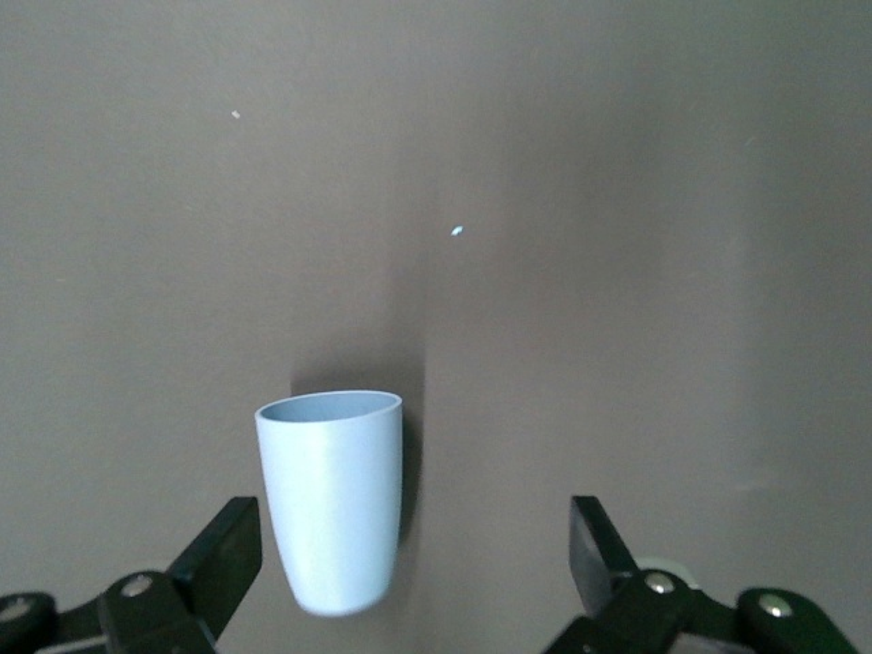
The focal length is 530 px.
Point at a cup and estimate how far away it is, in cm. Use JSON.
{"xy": [331, 506], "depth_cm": 25.2}
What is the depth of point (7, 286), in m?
0.311
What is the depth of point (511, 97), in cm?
35.6
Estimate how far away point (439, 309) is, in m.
0.344
